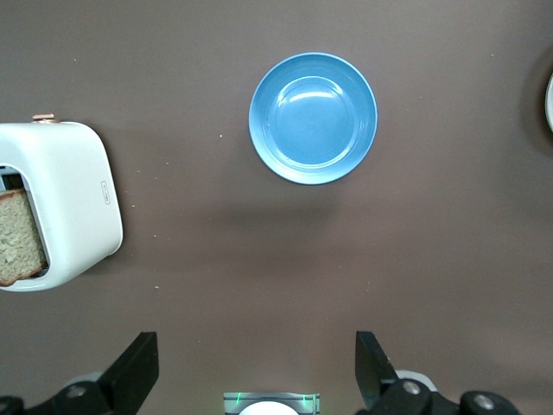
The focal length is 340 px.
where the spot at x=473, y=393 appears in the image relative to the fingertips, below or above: below
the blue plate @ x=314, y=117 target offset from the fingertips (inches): 3 right, 7 up, 15 forward
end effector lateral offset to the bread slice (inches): 12 left
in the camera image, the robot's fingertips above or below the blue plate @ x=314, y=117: below
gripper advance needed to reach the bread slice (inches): 10
